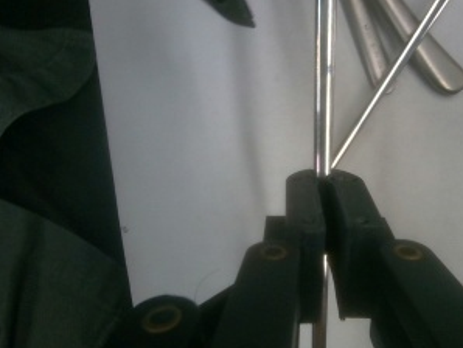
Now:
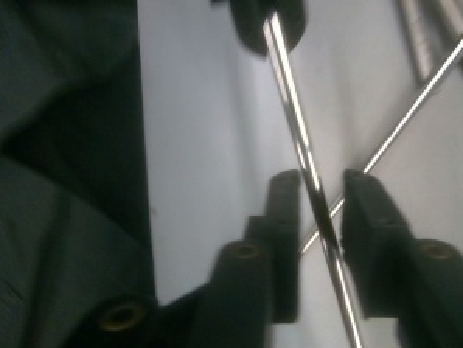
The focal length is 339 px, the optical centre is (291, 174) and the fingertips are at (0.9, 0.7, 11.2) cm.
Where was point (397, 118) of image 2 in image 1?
[355, 119]
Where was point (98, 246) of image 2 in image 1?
[73, 267]
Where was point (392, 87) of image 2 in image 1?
[348, 90]
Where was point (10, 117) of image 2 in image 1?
out of view
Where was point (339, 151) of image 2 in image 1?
[302, 155]
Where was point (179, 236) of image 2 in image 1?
[152, 250]
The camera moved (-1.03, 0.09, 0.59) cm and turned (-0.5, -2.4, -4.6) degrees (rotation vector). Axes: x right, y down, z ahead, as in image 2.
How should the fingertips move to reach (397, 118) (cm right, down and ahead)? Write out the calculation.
In image 1: (355, 119)
Lens distortion: small
Corrected for the turn = (355, 119) rotated by (0.5, 2.4, 4.6) degrees = (374, 121)
Shift in x = 374 - 397 = -23 px
Pixels from centre = 374 - 291 = 83 px
Depth = (focal length * move right - pixels from centre * move ahead) / shift = (339 * (-1.03) - 83 * 0.59) / (-23) = (-349.17 - 48.97) / (-23) = -398.14 / (-23) = 17.3 cm
Right of the camera = (x - centre x) * depth / focal length = (397 - 291) * 17.3 / 339 = 5.4 cm
Down from the camera = (y - centre y) * depth / focal length = (118 - 174) * 17.3 / 339 = -2.9 cm
Offset = (right, down, depth) - fingertips = (5.4, -2.9, 17.3) - (0.9, 0.7, 11.2) = (4.5, -3.6, 6.1) cm
Between the fingers? no
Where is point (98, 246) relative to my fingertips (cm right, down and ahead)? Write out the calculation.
In image 1: (73, 267)
Lens distortion: small, but the parallax is too slight for a reliable depth
Depth by eye: about 20.8 cm
Right of the camera: about -12.0 cm
Down from the camera: about 4.5 cm
Offset = (right, down, depth) - fingertips = (-12.0, 4.5, 20.8) - (0.9, 0.7, 11.2) = (-12.9, 3.8, 9.6) cm
Between the fingers? no
